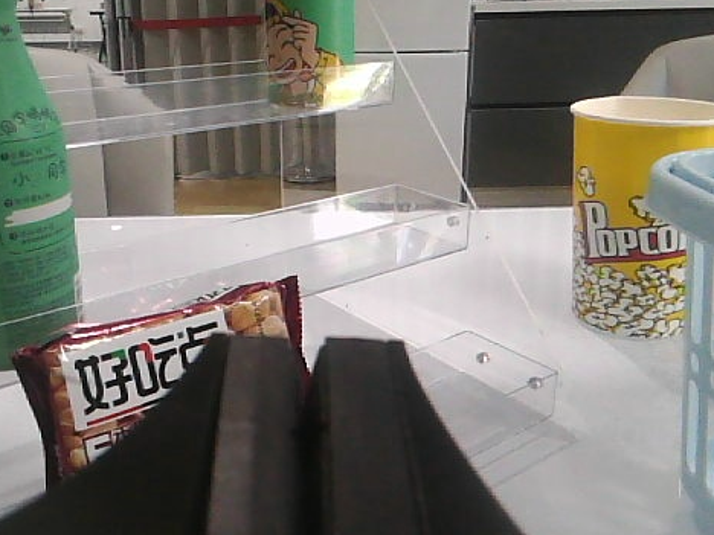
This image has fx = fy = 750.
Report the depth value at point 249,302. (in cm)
about 37.5cm
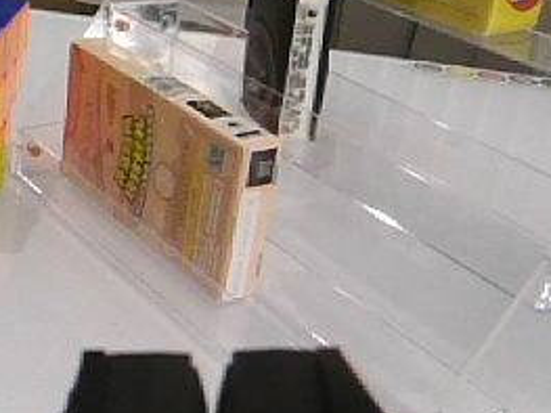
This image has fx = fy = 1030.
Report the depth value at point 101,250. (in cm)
about 53.0cm
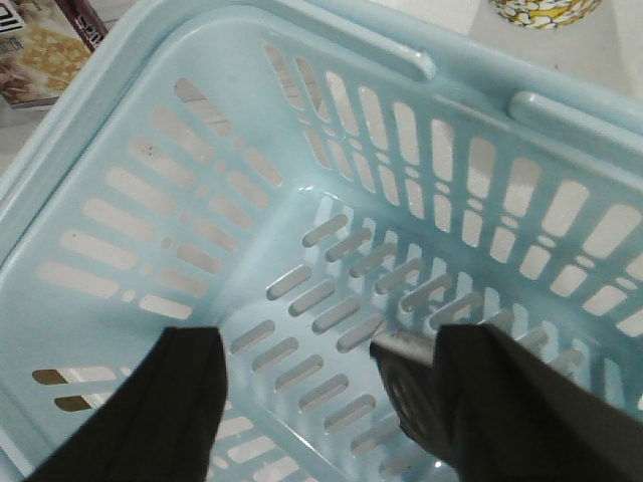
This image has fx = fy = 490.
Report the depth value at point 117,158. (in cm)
about 24.5cm
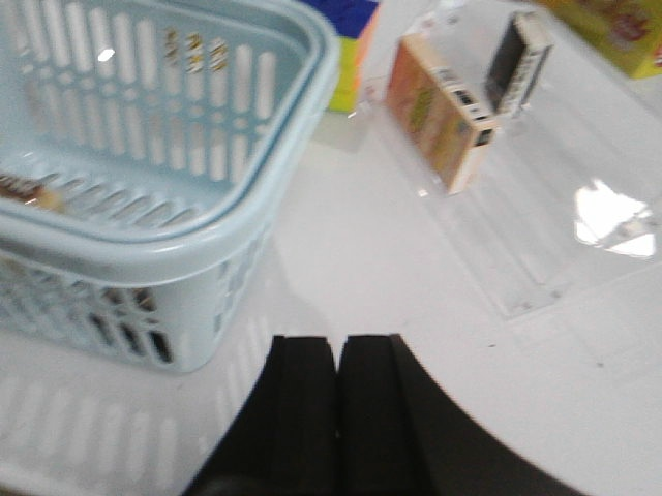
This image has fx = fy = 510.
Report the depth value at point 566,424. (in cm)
about 37.4cm
